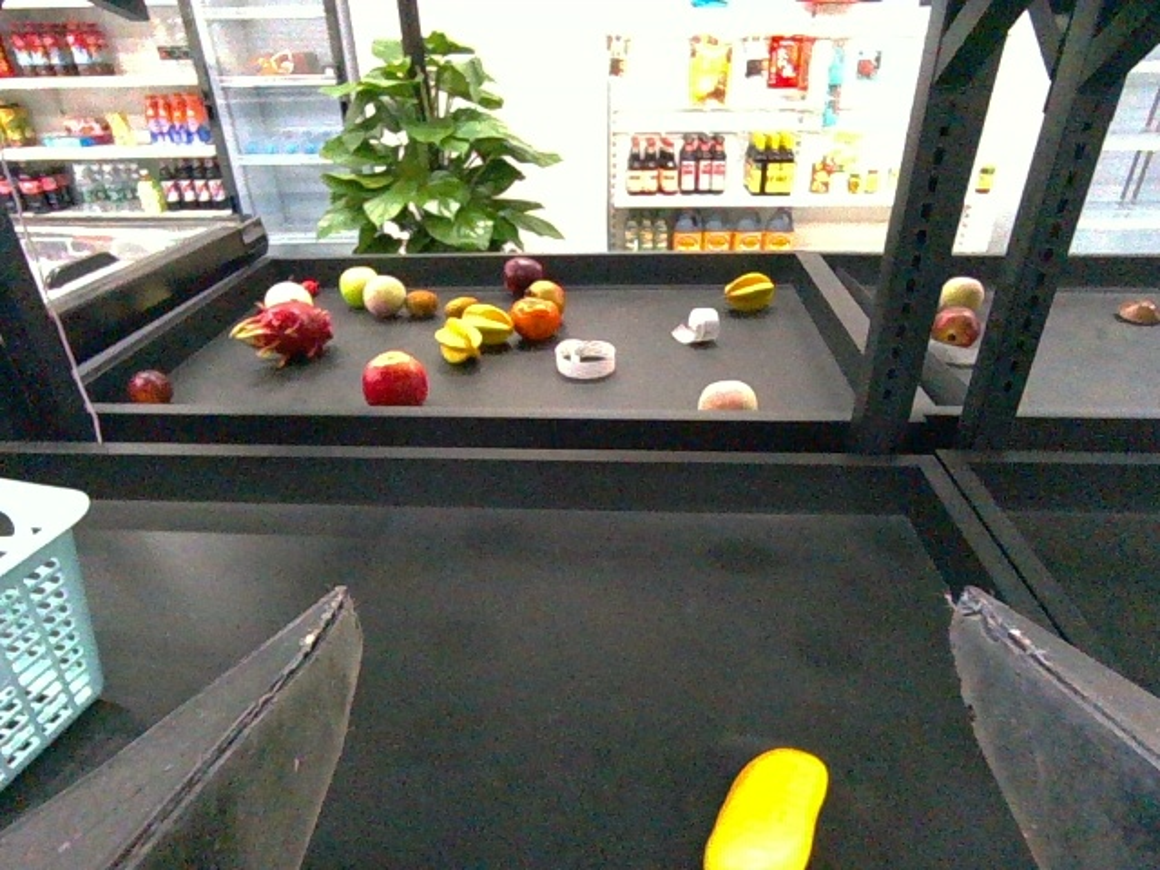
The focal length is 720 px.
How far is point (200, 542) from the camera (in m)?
0.802
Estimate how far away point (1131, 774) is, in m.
0.070
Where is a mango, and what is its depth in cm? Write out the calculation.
Location: (771, 812)
Edges: (724, 802), (817, 826)
Apparent size = √((817 - 724)² + (826 - 802)²) = 96 px
Real size ≈ 6.3 cm
Distance from the camera = focal length · real size / apparent size = 720 · 6.3 / 96 = 47.2 cm
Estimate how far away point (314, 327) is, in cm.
121.6
